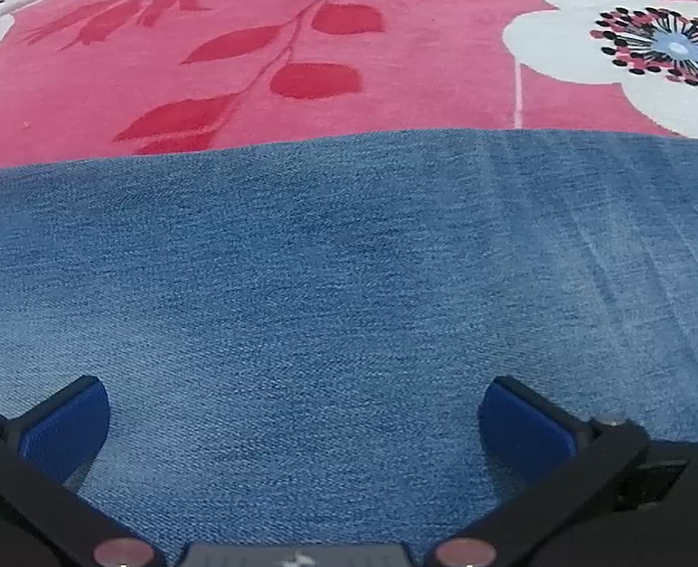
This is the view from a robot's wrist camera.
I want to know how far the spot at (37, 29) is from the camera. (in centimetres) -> 35.7 centimetres
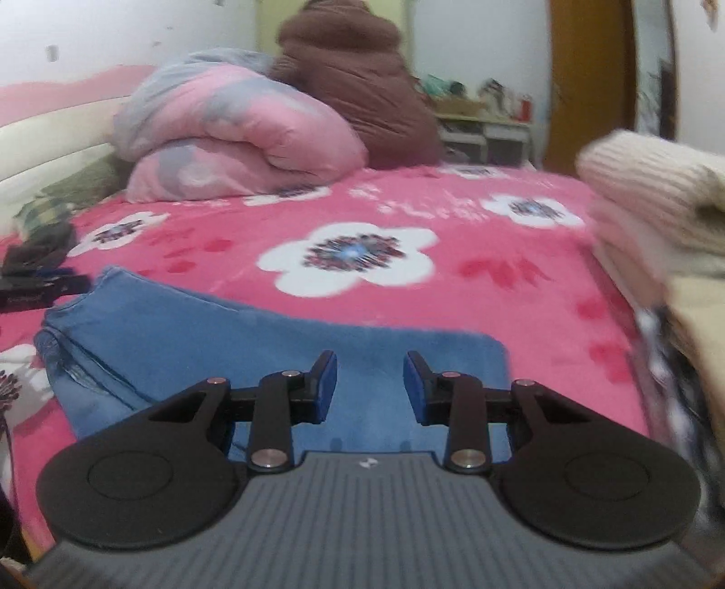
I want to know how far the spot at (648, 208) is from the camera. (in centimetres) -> 24.5 centimetres
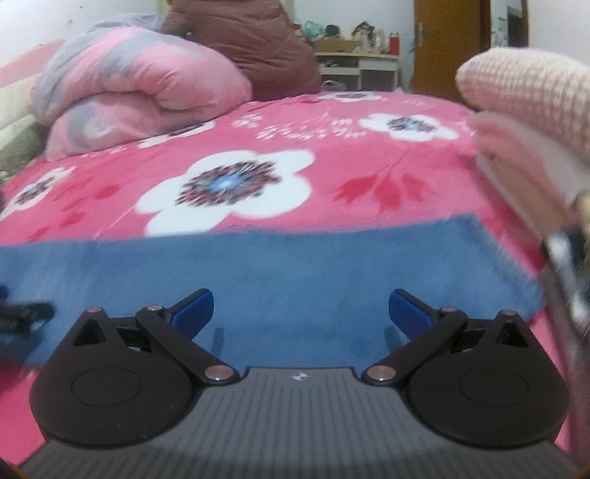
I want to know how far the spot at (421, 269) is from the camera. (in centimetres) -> 20.4 centimetres
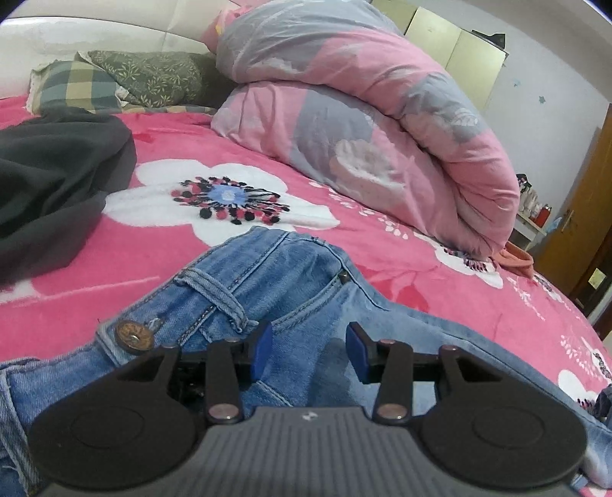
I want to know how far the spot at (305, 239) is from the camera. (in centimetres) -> 23.9 centimetres
